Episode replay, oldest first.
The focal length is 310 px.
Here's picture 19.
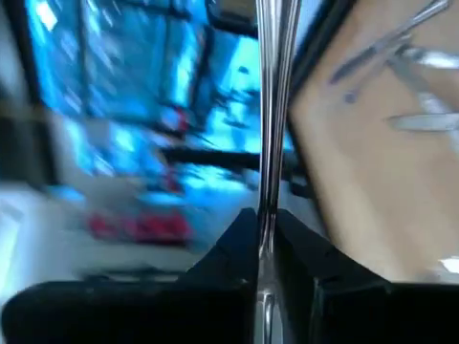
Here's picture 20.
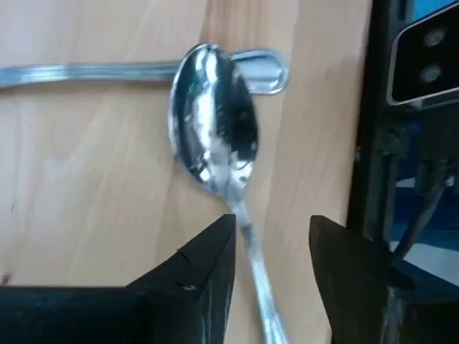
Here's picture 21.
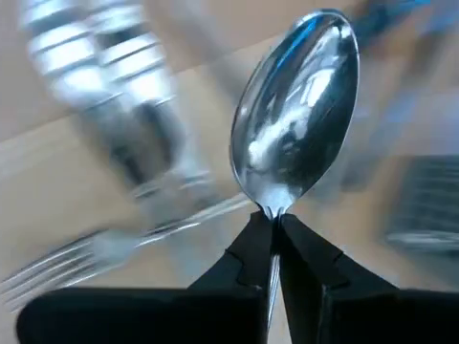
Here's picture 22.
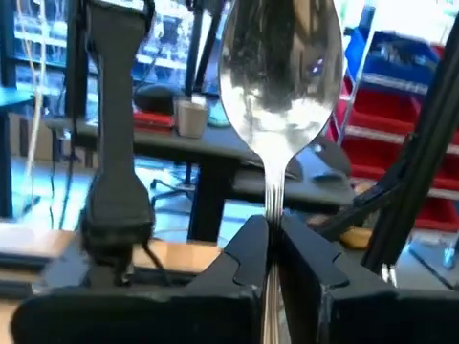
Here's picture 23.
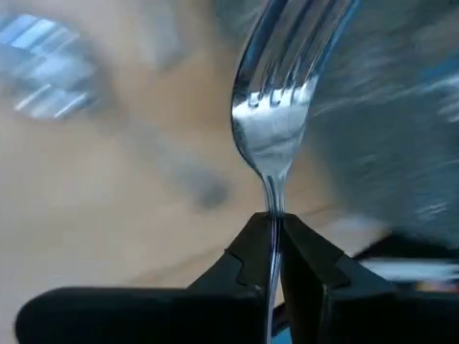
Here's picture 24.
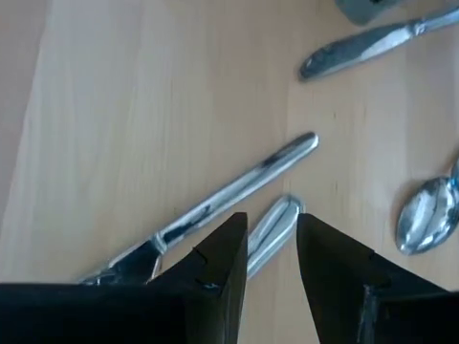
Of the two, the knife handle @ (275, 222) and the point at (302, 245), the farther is the knife handle @ (275, 222).
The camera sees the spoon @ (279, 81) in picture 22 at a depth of 11 cm.
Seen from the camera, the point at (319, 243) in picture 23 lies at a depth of 8 cm.
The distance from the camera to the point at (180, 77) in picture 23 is 22 cm.
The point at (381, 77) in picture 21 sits 25 cm from the camera.
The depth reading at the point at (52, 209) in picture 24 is 15 cm.
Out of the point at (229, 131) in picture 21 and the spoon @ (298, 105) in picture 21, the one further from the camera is the point at (229, 131) in picture 21.
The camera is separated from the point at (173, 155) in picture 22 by 71 cm.
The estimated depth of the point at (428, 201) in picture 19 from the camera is 39 cm.
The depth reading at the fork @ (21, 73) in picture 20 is 11 cm.
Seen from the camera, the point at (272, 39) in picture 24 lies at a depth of 20 cm.
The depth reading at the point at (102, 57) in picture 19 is 212 cm.
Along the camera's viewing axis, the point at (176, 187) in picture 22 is 262 cm out.
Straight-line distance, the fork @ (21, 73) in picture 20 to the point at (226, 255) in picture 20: 10 cm.
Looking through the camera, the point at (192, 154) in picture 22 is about 71 cm away.
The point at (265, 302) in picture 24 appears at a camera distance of 17 cm.
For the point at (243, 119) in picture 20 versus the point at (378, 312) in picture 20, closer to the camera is the point at (378, 312) in picture 20.
